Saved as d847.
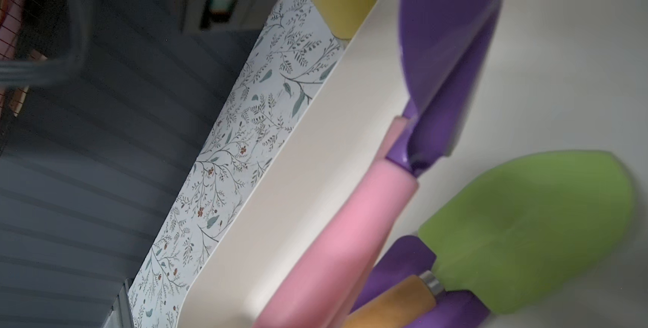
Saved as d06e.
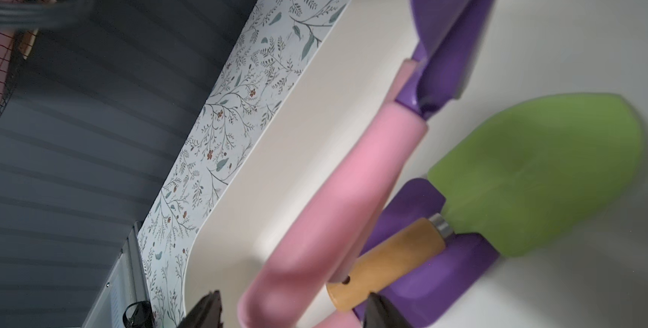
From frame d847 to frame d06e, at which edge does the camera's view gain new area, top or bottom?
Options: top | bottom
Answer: bottom
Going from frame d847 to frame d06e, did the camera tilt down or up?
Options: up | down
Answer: down
